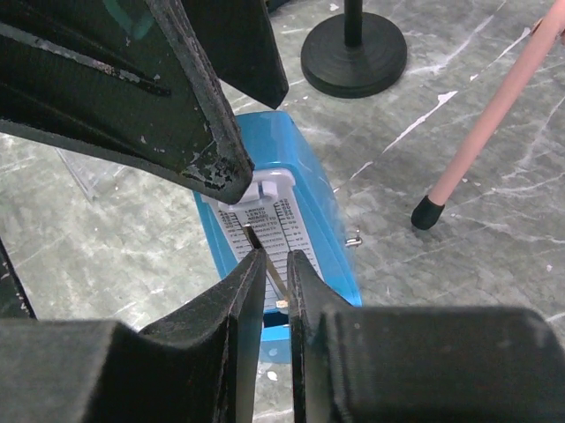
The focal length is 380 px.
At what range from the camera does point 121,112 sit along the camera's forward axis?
3.82 inches

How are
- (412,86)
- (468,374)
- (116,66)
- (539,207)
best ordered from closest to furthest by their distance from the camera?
(468,374) < (116,66) < (539,207) < (412,86)

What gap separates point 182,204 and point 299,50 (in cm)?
21.3

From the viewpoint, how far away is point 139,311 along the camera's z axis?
1.065 ft

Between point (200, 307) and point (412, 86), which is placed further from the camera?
point (412, 86)

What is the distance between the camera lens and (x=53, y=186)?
0.396m

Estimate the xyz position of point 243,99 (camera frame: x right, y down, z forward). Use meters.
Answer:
(-0.041, -0.118, 0.404)

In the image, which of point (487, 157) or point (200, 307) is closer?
point (200, 307)

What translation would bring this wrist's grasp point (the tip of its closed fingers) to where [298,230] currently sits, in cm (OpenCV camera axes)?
(0.9, -1.0, 0.8)

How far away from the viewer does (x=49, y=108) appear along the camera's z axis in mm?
97

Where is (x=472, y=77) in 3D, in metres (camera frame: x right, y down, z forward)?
(0.188, -0.132, 0.370)

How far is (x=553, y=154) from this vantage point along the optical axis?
324 mm

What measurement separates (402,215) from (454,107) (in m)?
0.125

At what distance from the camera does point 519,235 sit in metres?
0.300

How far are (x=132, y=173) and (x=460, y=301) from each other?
12.61 inches

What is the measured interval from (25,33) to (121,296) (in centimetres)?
28.7

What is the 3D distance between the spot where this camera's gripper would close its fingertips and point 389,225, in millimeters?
195

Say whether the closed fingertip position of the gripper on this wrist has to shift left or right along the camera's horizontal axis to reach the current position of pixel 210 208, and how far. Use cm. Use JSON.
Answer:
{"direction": "left", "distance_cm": 2.5}

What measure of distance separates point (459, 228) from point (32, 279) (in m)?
0.381

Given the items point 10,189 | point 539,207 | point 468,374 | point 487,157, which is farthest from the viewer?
point 10,189

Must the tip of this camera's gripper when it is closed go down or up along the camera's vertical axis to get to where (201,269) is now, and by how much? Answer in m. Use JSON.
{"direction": "down", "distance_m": 0.032}

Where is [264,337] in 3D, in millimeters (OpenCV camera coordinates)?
(-11, 79, 241)

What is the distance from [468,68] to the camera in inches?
14.79

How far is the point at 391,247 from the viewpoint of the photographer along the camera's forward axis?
31.3 cm

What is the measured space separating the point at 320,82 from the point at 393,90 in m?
0.073

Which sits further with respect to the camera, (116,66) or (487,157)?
(487,157)

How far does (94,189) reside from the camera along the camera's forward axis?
1.260 feet
